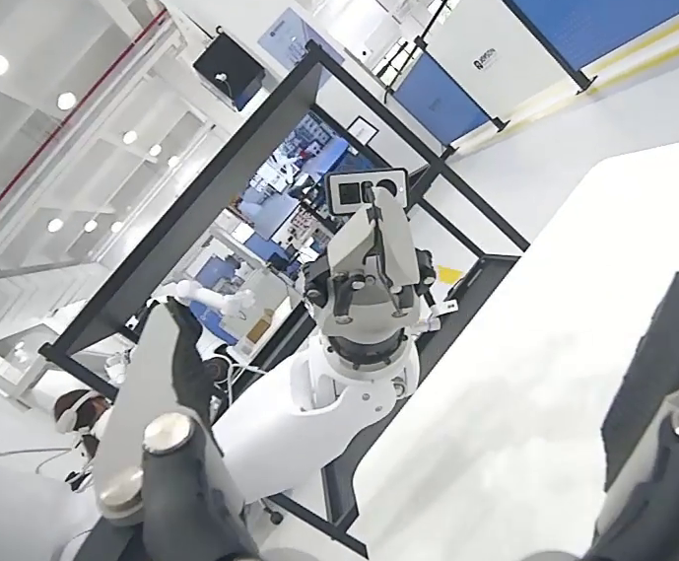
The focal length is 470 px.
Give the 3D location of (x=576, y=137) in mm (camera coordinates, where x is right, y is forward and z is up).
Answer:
(1200, 2252, 724)

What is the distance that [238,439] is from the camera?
1.468ft

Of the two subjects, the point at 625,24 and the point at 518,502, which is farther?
the point at 625,24

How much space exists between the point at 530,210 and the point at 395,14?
3182 mm

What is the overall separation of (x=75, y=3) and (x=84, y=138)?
1.038m

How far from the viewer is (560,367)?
1.432ft

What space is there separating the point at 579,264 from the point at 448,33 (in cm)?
308.7

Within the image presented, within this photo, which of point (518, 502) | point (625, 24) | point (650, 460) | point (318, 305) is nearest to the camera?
point (650, 460)

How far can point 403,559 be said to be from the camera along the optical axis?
45.8 cm

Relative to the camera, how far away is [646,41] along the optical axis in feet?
6.242

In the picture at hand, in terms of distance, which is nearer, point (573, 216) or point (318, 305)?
point (318, 305)

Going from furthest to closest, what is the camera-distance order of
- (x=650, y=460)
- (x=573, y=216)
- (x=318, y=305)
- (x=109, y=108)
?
(x=109, y=108), (x=573, y=216), (x=318, y=305), (x=650, y=460)

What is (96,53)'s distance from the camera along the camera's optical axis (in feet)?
12.828

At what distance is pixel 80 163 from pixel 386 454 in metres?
4.640

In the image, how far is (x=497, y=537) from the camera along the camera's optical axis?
37.6 cm

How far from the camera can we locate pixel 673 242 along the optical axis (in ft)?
1.314

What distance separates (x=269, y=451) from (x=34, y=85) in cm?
413.4

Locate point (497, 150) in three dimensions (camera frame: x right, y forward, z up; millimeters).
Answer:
(1141, 3369, 945)

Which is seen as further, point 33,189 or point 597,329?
point 33,189

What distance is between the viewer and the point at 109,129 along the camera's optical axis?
442.8cm

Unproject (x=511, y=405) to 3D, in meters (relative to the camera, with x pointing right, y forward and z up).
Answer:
(0.169, 0.465, -0.129)

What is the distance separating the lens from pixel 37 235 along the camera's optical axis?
4624 mm

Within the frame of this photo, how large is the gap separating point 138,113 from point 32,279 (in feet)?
5.492
